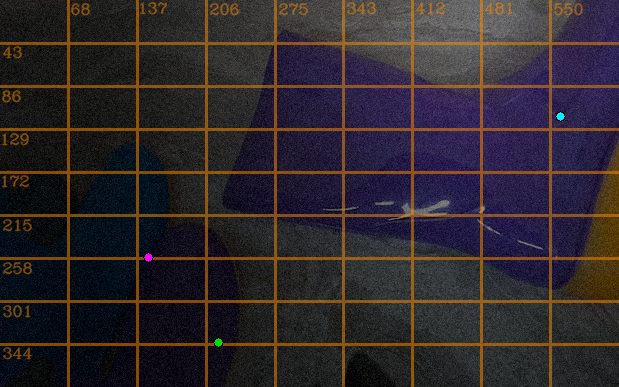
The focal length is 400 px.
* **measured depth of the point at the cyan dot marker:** 332 millimetres
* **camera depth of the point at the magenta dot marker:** 331 millimetres
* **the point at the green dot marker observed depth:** 305 millimetres
